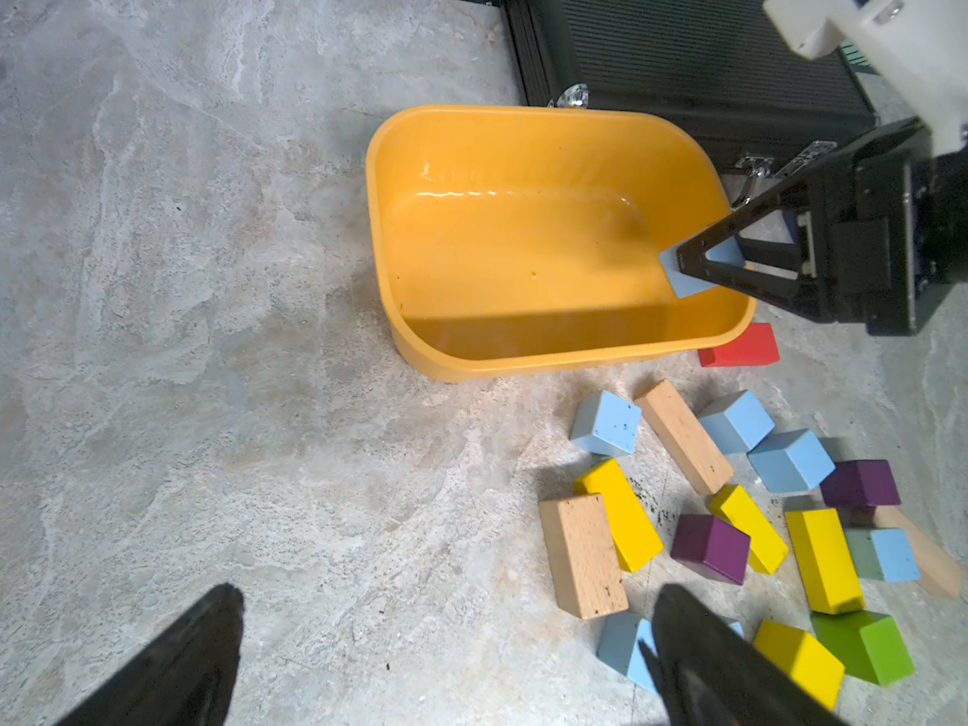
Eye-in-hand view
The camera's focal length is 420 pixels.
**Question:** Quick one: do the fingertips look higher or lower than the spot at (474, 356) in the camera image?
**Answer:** In the camera image, the fingertips appear lower than the spot at (474, 356).

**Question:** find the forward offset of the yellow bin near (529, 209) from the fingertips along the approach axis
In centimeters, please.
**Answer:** The approach-axis offset between the TCP and the yellow bin near (529, 209) is 28.0 cm.

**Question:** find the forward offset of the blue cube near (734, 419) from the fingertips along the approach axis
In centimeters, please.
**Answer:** The approach-axis offset between the TCP and the blue cube near (734, 419) is 17.1 cm.

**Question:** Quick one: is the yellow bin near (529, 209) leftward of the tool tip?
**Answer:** No

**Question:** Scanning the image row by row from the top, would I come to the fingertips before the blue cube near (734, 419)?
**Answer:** No.

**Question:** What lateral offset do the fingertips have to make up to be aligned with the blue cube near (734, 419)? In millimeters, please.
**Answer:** The lateral move that lines the hand up with the blue cube near (734, 419) is 195 mm to the right.

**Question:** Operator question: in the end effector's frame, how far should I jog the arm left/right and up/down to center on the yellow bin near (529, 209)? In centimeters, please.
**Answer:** The alignment correction needed for the yellow bin near (529, 209) in the gripper's own frame is 6.6 cm to the right and 4.1 cm up.

